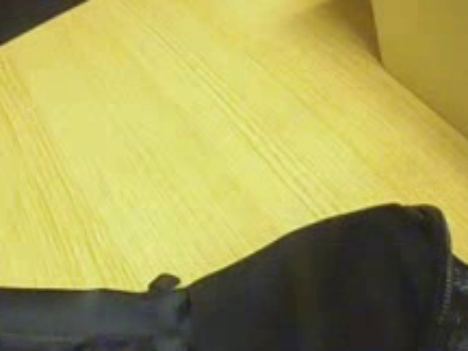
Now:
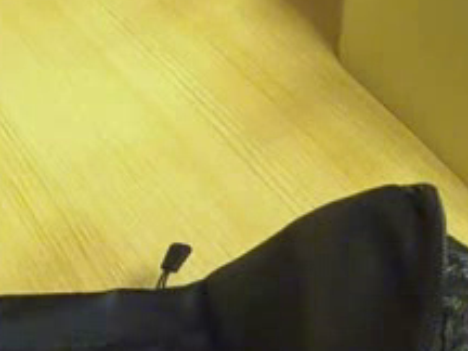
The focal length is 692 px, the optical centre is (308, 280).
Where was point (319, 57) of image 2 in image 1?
[368, 69]
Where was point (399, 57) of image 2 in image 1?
[425, 40]
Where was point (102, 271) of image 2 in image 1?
[105, 275]
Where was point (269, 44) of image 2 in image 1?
[319, 61]
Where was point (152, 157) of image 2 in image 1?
[178, 163]
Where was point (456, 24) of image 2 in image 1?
out of view
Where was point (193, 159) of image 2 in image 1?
[217, 168]
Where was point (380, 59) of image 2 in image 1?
[411, 48]
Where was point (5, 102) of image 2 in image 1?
[51, 120]
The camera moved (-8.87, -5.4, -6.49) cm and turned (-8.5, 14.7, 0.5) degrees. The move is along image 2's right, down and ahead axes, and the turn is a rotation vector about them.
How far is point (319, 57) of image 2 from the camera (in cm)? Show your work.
Match in image 1: (368, 69)
Lens distortion: too large to triangulate
Depth by eye ≈ 50.1 cm
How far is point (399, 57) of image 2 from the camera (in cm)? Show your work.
Match in image 1: (425, 40)
Lens distortion: too large to triangulate
Depth by eye ≈ 43.0 cm
